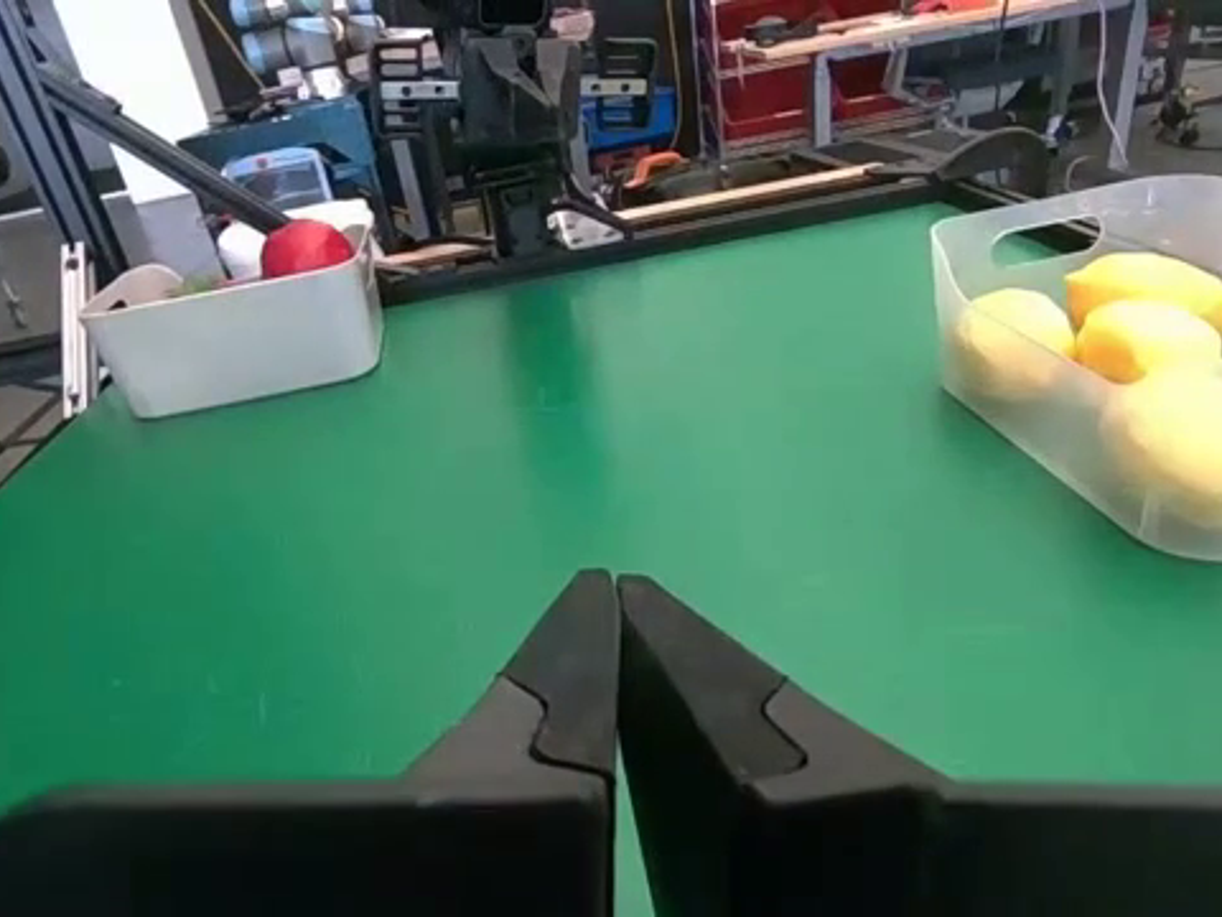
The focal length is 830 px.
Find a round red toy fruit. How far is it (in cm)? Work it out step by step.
Position in the image: (309, 245)
Edges: (264, 253), (344, 237)
Span in pixels = √((344 − 264)² + (253 − 237)²) = 82 px
True span ≈ 5.4 cm
Distance from the camera = focal length × true span ÷ span in pixels = 830 × 5.4 ÷ 82 = 54.7 cm
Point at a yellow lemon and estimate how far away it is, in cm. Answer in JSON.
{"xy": [1129, 276], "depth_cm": 38.7}
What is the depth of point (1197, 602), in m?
0.274
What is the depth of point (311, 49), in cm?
255.6
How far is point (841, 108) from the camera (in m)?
3.498
